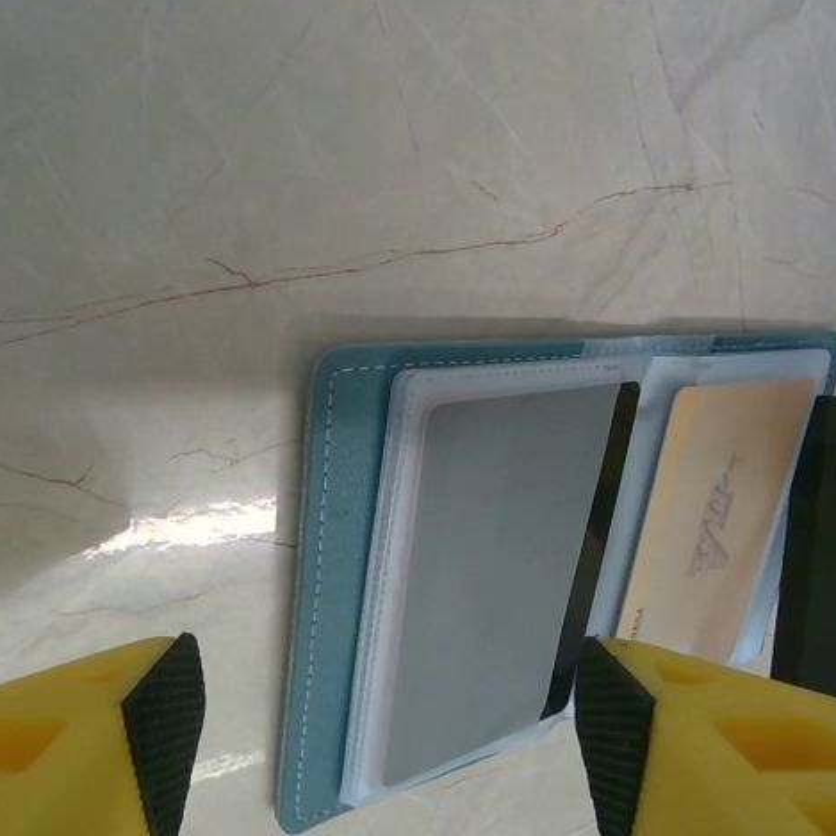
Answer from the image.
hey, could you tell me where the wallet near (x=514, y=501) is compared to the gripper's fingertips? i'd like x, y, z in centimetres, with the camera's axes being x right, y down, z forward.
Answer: 2.5, -1.7, 4.4
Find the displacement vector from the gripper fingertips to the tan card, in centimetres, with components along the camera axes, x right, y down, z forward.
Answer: 8.2, -2.8, 7.3
